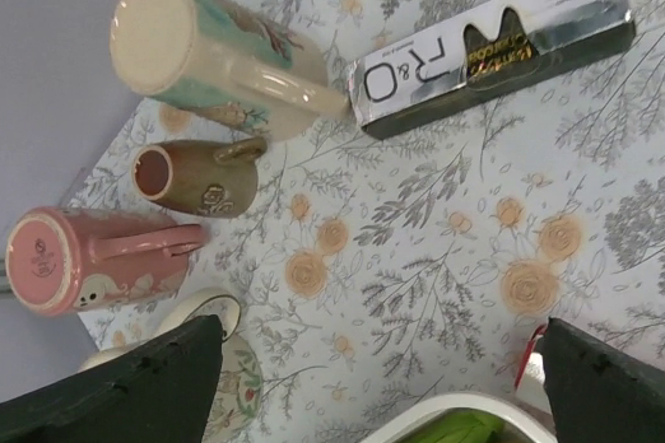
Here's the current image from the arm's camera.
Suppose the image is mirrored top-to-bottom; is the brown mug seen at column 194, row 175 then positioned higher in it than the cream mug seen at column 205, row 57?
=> Yes.
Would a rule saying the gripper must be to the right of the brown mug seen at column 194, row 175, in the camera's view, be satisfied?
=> Yes.
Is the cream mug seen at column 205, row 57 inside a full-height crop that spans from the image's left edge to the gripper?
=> Yes.
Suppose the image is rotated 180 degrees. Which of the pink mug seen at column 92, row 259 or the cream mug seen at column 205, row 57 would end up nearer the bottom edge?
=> The cream mug.
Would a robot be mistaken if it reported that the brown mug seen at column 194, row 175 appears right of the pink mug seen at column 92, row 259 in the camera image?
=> No.
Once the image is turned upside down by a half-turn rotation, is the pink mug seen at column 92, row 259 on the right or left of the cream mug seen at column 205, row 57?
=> Right.
